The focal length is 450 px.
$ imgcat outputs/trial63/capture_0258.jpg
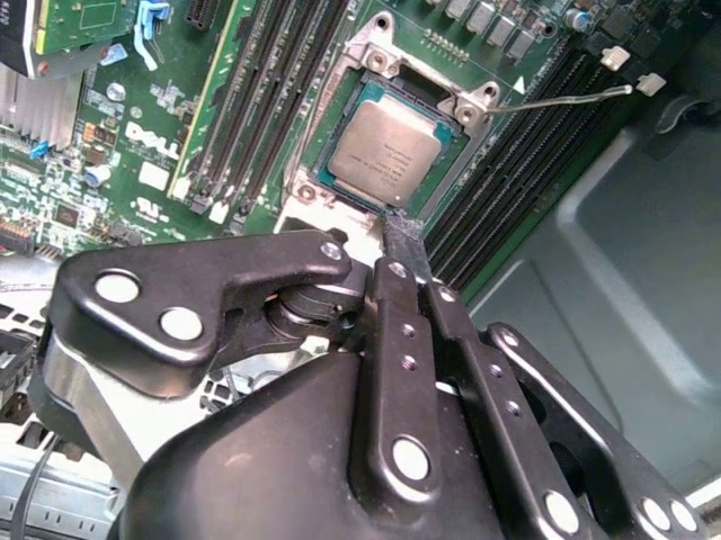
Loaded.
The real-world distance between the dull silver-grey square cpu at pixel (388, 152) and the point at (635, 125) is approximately 11.5 cm.
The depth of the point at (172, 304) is 7.1 cm.
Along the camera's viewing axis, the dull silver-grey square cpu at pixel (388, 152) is 20.7 cm out.
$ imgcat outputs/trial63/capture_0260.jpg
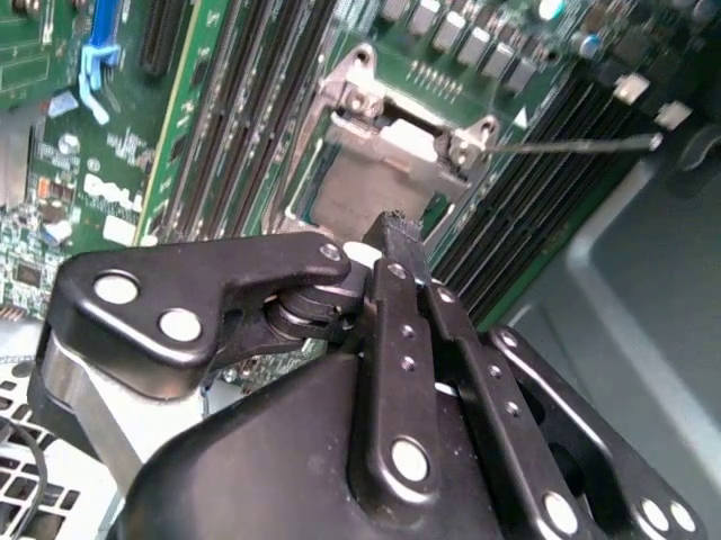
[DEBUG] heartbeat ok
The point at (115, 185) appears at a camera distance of 19.1 cm.
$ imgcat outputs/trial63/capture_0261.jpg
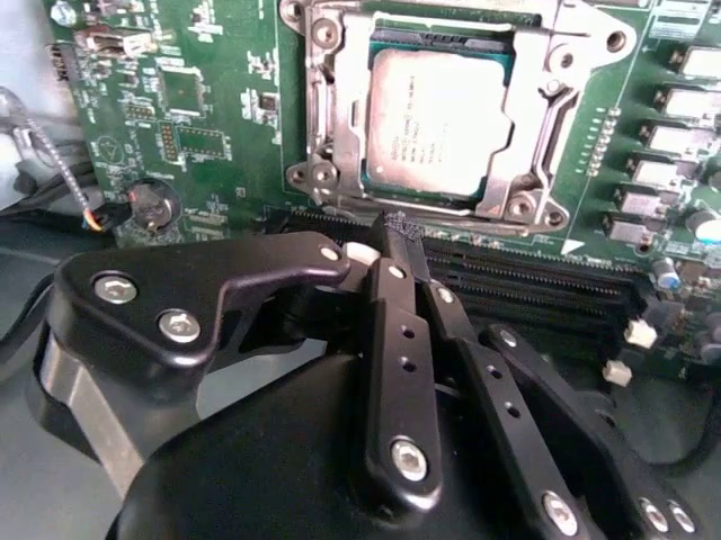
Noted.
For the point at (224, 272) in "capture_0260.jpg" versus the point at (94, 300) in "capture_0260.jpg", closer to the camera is the point at (94, 300) in "capture_0260.jpg".
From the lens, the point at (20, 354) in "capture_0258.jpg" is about 22.1 cm away.
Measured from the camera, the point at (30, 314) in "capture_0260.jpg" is 23.1 cm away.
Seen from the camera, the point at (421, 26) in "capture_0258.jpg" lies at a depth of 18.5 cm.
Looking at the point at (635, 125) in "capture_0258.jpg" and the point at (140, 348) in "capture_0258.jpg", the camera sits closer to the point at (140, 348) in "capture_0258.jpg".
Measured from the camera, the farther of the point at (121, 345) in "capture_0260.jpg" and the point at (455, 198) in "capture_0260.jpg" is the point at (455, 198) in "capture_0260.jpg".
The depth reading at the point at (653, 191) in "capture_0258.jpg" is 18.2 cm.
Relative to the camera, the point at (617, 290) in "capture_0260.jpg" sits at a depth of 17.4 cm.
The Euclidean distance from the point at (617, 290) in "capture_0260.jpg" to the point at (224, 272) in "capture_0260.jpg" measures 15.5 cm.
